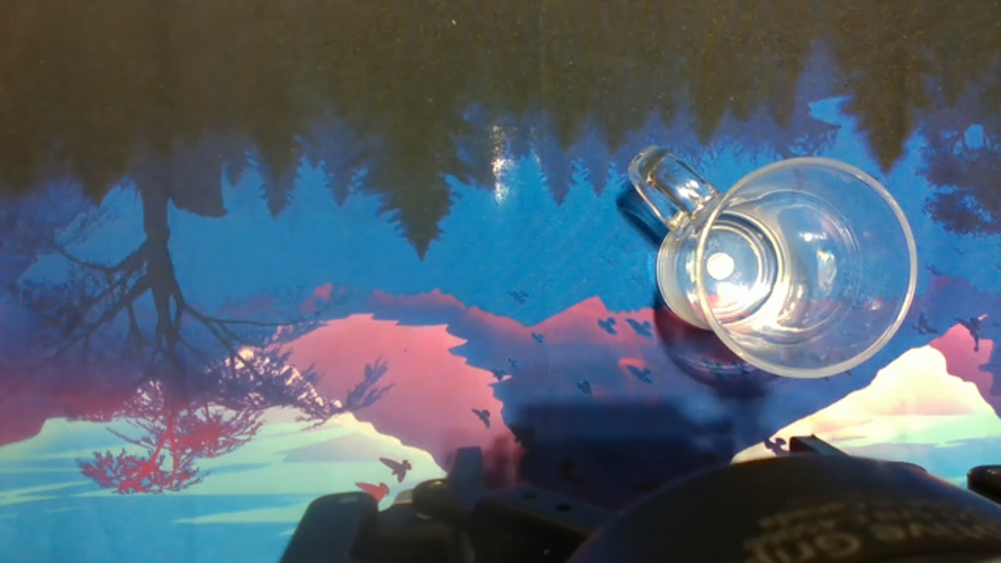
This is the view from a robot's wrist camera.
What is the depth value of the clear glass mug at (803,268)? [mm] 389 millimeters.
